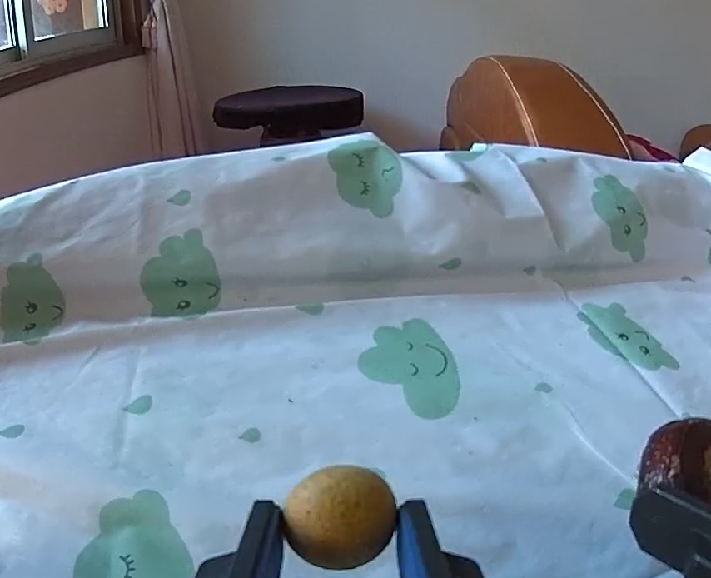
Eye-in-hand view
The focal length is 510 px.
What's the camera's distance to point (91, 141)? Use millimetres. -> 1648 mm
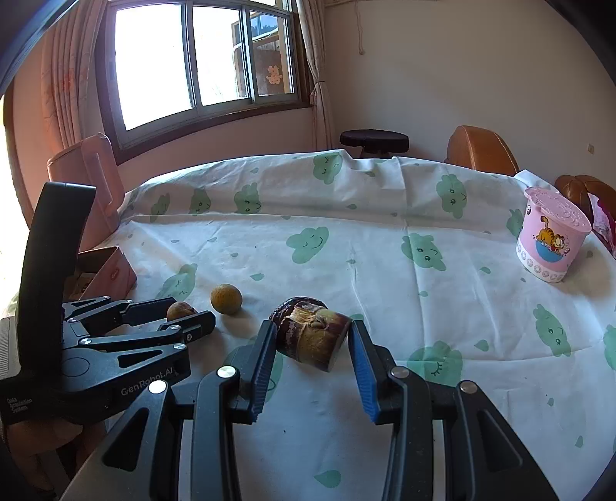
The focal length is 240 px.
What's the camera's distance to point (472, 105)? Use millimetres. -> 1388 mm
